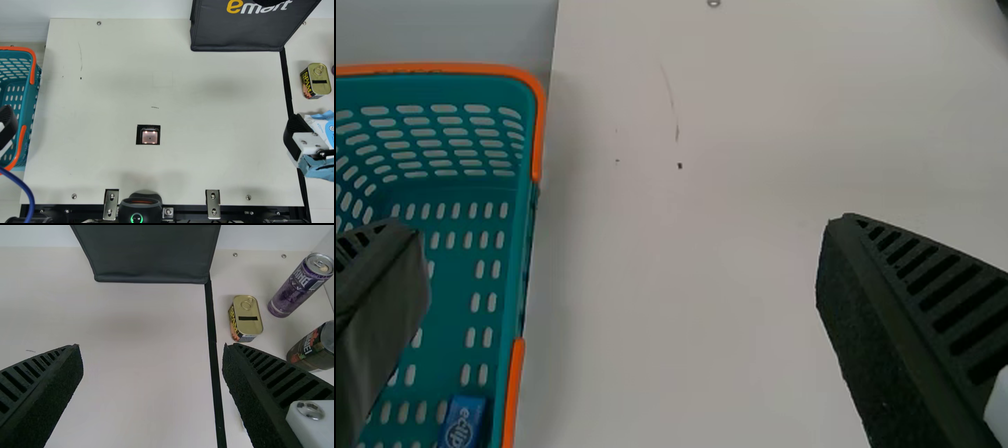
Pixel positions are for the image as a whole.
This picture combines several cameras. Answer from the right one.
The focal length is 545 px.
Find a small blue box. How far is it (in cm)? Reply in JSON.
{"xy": [459, 441], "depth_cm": 50.0}
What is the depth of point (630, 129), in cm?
52.1
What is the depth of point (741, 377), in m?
0.415
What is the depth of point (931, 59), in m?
0.560
